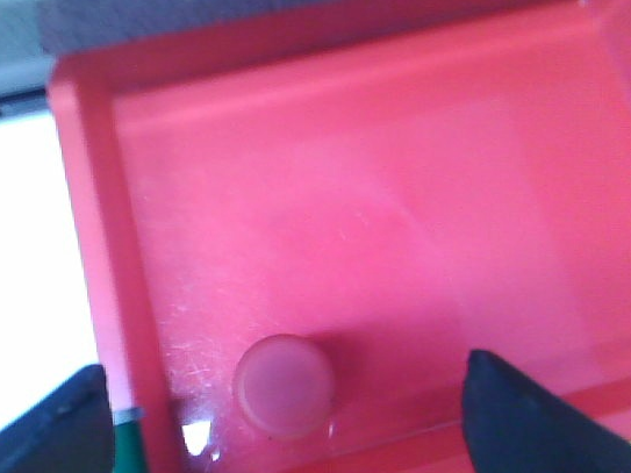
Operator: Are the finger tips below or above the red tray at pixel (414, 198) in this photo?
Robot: In the photo, the finger tips are below the red tray at pixel (414, 198).
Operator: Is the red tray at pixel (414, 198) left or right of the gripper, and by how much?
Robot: 6.8 cm right, approximately.
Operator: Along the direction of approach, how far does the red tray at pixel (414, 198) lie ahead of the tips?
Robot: 20.7 cm along the approach axis.
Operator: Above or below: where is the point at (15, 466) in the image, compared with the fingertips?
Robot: In the image, the point at (15, 466) is below the fingertips.
